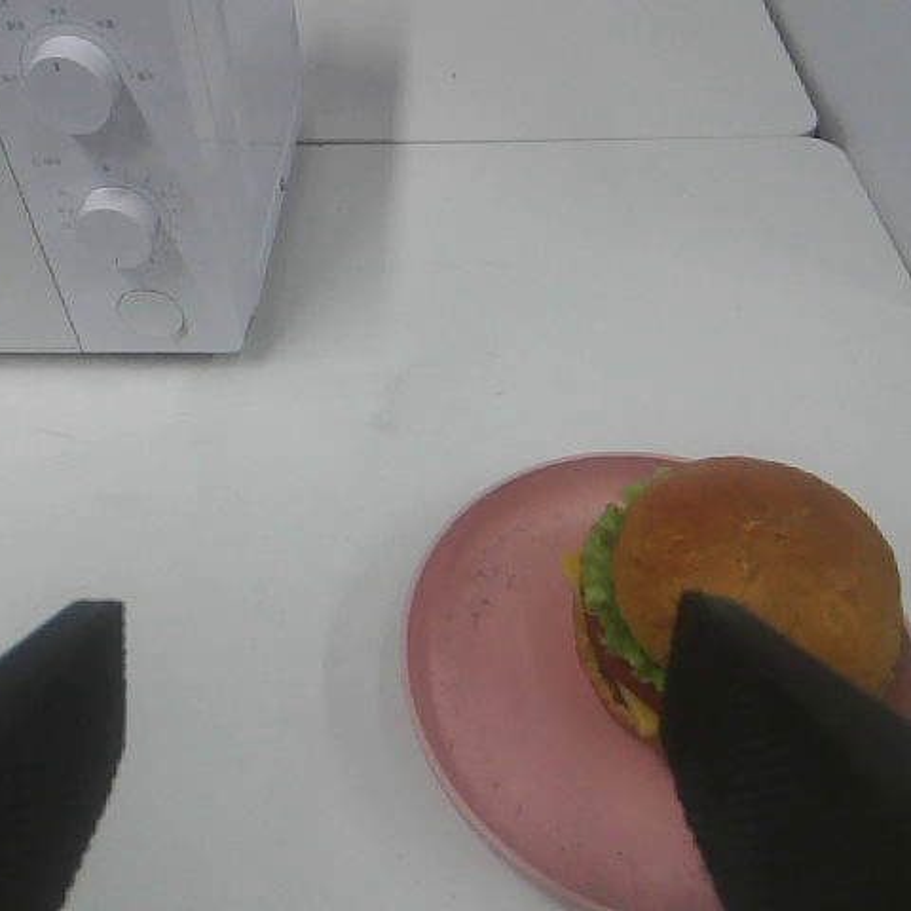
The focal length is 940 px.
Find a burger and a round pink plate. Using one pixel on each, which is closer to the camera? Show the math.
Burger: pixel (746, 568), depth ≈ 32.6 cm
Round pink plate: pixel (501, 667), depth ≈ 41.4 cm
Depths: 32.6 < 41.4
Closer to the camera: burger
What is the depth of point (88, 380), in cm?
55.1
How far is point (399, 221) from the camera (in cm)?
64.5
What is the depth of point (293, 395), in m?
0.536
